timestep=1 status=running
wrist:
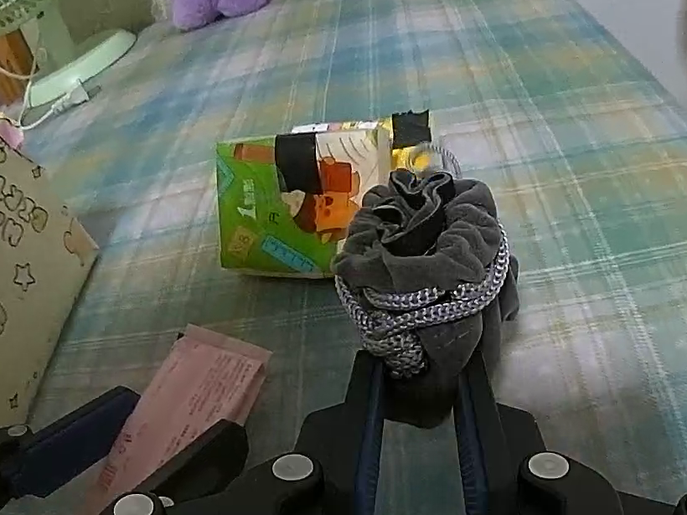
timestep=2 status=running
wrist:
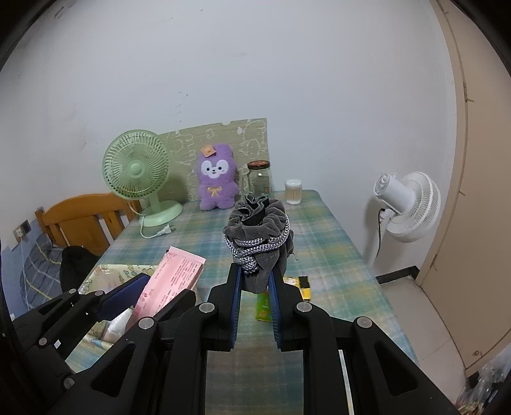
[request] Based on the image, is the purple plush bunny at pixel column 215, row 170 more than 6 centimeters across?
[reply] Yes.
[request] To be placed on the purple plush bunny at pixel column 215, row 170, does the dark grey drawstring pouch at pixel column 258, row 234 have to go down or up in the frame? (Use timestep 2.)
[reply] up
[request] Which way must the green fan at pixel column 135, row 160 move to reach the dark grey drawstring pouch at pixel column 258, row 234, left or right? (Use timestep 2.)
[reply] right
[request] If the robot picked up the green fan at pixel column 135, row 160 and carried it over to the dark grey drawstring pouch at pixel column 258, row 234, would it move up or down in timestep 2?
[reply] down
